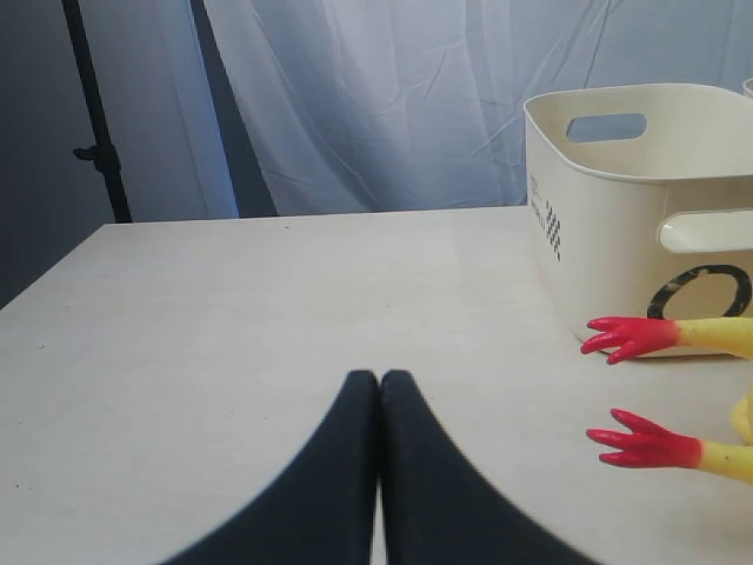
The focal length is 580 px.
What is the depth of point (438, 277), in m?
0.553
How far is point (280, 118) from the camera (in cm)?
93.0
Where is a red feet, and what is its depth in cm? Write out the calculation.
Location: (652, 446)
Opposite edges: (636, 468), (651, 422)
Apparent size = √((651 − 636)² + (468 − 422)²) = 48 px
Real size ≈ 2.1 cm
Depth = focal length × real size ÷ apparent size = 580 × 2.1 ÷ 48 = 25.4 cm
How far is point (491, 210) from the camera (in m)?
0.679
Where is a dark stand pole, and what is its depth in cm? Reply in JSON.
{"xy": [102, 153], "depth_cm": 78.6}
